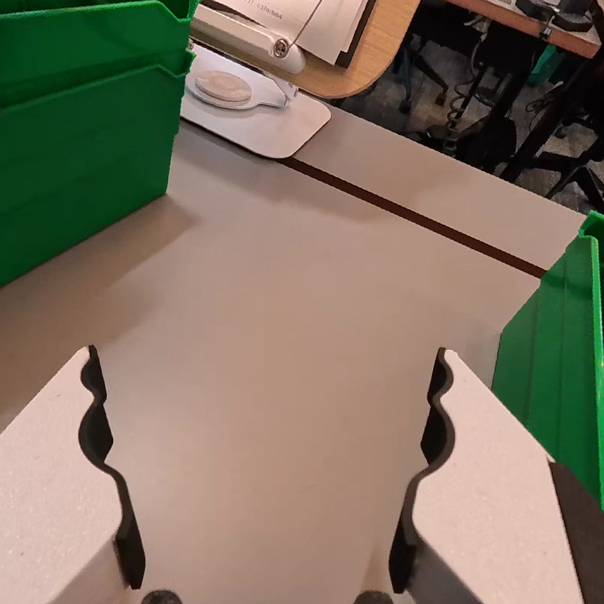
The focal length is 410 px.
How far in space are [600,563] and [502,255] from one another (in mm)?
418

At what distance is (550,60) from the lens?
3.160m

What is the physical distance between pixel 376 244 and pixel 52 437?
0.346 m

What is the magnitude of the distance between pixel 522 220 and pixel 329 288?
28.8cm

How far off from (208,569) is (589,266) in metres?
0.263

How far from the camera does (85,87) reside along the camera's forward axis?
0.234 meters

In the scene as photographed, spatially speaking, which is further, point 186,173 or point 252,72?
point 252,72

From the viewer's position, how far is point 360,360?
29.3 centimetres

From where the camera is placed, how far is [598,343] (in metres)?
0.204

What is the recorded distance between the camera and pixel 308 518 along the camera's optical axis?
7.98 inches

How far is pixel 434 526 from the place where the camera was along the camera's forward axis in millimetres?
67

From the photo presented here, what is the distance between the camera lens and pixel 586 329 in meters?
0.222

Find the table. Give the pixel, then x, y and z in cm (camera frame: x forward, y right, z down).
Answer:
(254, 289), at (31.2, -3.7, -0.5)

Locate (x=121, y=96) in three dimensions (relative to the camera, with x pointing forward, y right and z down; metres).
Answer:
(0.260, -0.108, -0.116)

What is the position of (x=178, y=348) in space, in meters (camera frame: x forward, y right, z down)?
(0.255, -0.080, 0.032)

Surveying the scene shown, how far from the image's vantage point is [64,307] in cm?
25.2
